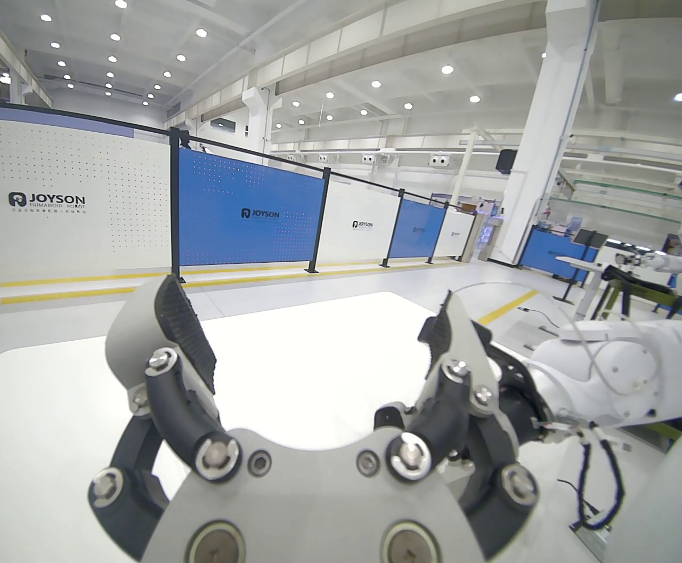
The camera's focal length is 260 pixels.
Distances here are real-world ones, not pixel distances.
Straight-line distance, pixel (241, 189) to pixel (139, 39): 6.46 metres.
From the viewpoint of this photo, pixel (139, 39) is 5.10 metres away.
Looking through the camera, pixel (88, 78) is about 5.71 metres away.
